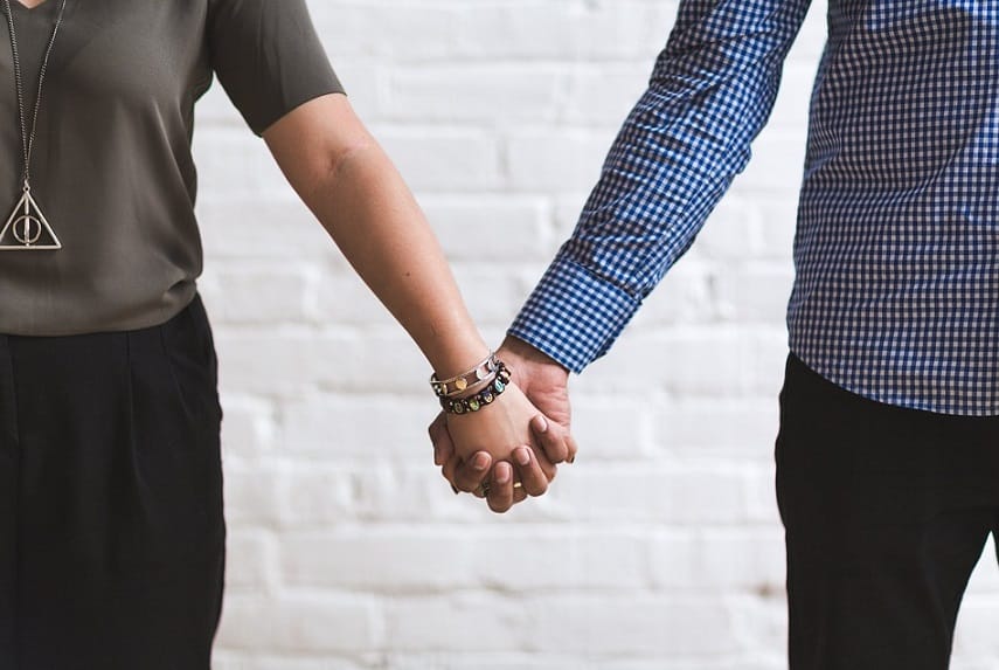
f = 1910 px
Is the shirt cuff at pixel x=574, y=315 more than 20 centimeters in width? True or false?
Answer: False.
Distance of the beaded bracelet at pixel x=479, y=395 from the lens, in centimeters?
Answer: 171.9 centimeters.
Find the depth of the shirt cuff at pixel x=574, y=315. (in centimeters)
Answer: 171.5 centimeters.
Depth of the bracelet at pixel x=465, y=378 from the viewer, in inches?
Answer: 67.2 inches.
